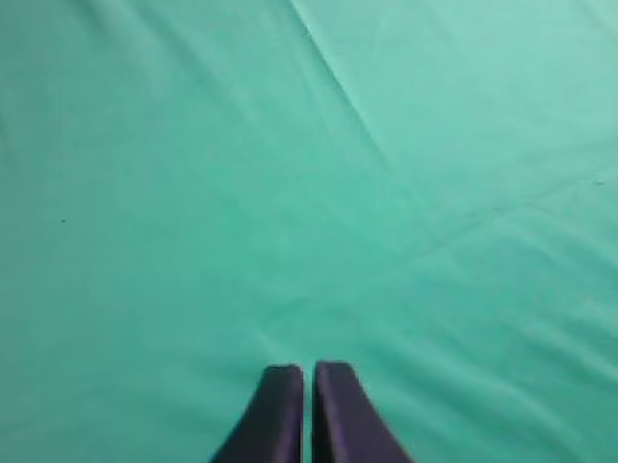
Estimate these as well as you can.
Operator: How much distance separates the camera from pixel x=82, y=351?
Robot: 14.2 in
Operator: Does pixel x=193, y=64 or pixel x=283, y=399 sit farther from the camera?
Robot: pixel x=193, y=64
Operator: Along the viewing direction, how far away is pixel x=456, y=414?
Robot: 14.2 in
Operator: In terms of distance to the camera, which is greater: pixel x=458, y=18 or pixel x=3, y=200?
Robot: pixel x=458, y=18
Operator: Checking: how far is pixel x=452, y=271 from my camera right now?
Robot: 15.7 in
